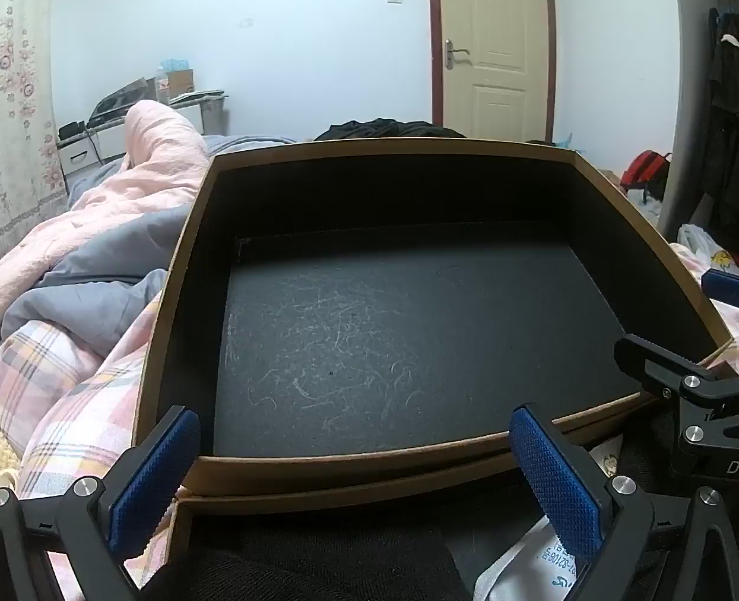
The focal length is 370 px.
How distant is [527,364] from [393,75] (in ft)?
6.949

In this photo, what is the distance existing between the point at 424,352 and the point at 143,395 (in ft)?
0.537

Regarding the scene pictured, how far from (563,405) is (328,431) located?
0.473 ft

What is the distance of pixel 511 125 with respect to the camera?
6.964 ft

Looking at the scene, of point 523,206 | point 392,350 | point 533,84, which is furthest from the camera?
point 533,84

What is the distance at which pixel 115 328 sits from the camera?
25.9 centimetres

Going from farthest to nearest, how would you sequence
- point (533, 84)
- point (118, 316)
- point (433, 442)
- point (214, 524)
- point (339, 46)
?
point (533, 84), point (339, 46), point (118, 316), point (433, 442), point (214, 524)

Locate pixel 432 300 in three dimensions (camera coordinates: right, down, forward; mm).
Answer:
(45, 0, 260)

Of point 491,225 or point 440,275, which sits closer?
point 440,275

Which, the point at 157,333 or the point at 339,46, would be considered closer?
the point at 157,333

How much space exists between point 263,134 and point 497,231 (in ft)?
6.419

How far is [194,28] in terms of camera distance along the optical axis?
143.2 centimetres

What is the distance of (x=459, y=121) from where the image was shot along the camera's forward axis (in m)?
2.059

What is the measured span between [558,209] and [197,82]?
2.080 meters

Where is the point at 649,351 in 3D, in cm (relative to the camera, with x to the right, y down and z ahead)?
(11.9, 2.1, 12.0)

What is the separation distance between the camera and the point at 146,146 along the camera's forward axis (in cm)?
43.3

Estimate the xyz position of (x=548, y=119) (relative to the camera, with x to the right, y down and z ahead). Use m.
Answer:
(1.283, -1.276, 2.125)

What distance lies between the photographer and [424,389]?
0.209 metres

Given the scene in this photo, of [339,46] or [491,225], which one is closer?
[491,225]

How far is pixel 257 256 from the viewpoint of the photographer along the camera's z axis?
0.291 m

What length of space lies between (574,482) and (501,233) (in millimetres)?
288

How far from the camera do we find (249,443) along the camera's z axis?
0.597 feet

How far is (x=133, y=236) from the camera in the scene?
0.312 metres
